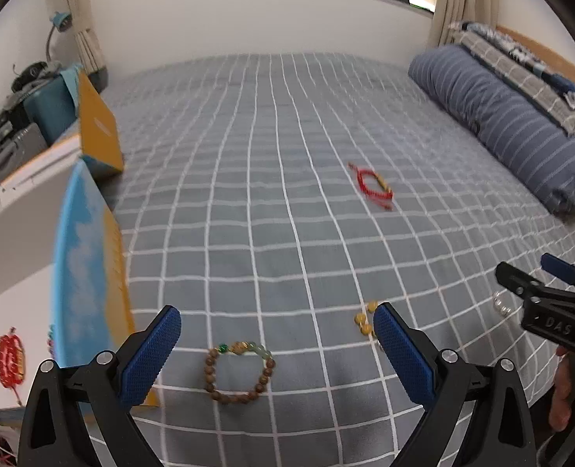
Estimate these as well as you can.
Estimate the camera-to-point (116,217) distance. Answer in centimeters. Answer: 27.9 cm
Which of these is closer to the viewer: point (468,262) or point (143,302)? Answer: point (143,302)
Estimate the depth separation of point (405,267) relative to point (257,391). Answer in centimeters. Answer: 8.2 cm
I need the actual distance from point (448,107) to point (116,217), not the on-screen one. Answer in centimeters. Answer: 107.7 cm
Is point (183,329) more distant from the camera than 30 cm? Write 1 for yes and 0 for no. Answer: 0
